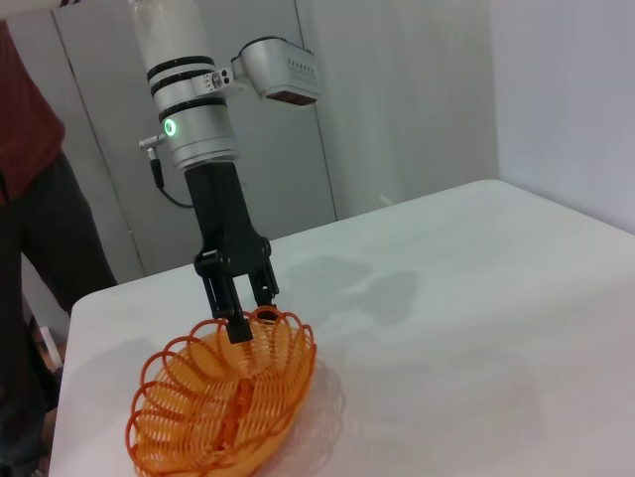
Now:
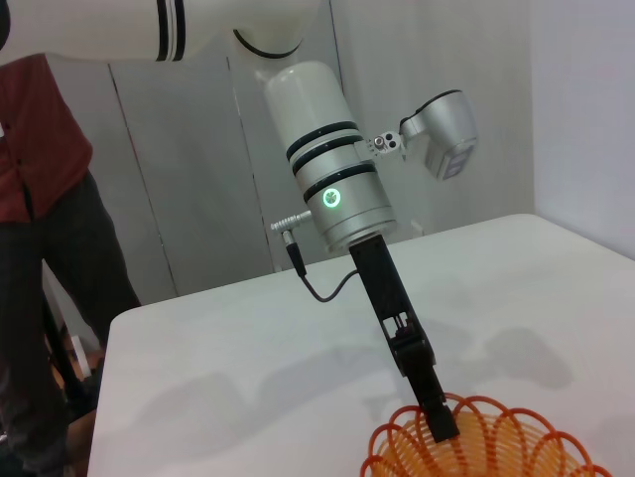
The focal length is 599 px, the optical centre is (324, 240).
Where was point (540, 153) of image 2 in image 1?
[502, 119]
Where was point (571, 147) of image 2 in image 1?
[532, 111]
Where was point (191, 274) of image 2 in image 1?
[161, 259]
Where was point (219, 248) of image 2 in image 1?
[188, 232]
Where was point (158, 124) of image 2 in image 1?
[118, 106]
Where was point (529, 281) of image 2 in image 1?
[493, 247]
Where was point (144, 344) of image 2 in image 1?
[104, 328]
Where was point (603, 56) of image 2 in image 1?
[561, 16]
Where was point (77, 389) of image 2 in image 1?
[50, 379]
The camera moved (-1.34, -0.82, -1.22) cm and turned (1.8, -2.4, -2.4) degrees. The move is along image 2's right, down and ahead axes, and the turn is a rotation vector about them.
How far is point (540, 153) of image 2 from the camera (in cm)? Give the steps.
Same point in image 1: (502, 119)
Lens distortion: small
Corrected for the turn = (502, 119) rotated by (-1.8, 2.4, 2.4) degrees = (533, 145)
Shift in y = 145 − 153 = -8 px, too small to triangulate
Depth by eye ≈ 82.9 cm
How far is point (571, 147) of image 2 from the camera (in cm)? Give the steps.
Same point in image 1: (532, 111)
Lens distortion: small
Corrected for the turn = (532, 111) rotated by (-1.8, 2.4, 2.4) degrees = (564, 138)
Shift in y = 138 − 147 = -9 px, too small to triangulate
Depth by eye ≈ 76.4 cm
